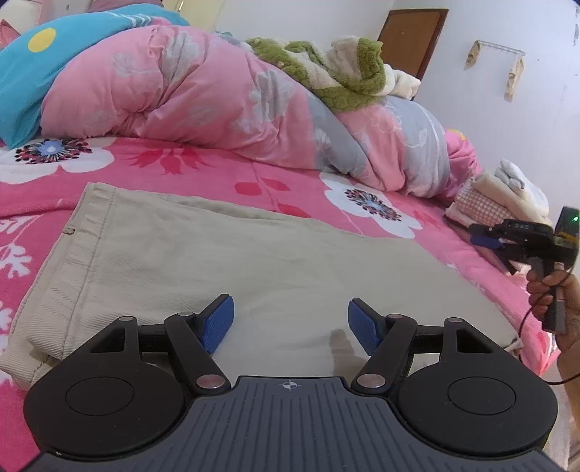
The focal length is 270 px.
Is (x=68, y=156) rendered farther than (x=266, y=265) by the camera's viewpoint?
Yes

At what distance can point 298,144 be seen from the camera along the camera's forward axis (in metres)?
0.518

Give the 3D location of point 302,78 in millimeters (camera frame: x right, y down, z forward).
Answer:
(24, -326, 484)

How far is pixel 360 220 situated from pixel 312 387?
42.3cm

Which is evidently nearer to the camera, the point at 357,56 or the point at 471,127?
the point at 357,56

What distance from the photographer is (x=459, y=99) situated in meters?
1.519

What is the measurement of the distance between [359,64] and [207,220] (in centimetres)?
45.8

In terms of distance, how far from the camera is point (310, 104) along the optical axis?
0.493 m

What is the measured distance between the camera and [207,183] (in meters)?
0.374

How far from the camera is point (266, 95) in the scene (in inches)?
18.12

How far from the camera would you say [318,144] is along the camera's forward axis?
527 millimetres

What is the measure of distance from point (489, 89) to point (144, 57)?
79.43 inches

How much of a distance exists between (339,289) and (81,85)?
453 mm

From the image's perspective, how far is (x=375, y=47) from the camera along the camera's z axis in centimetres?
42.1

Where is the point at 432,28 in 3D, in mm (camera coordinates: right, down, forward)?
(1250, -1861, 1610)

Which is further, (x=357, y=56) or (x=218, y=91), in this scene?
(x=357, y=56)

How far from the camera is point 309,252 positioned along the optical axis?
0.256 m
